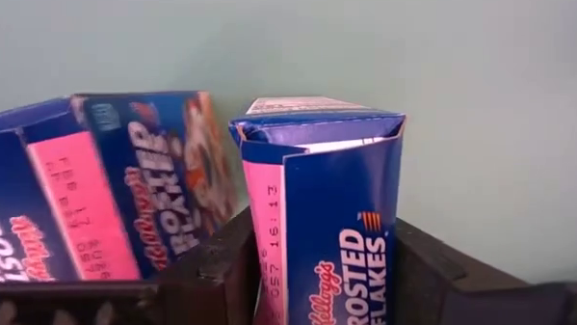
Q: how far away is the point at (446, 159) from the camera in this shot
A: Somewhere near 22.0 cm.
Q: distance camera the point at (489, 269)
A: It's about 6.3 cm away.
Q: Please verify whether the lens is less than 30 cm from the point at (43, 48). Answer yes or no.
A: yes
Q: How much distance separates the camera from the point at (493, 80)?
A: The point at (493, 80) sits about 20.8 cm away.
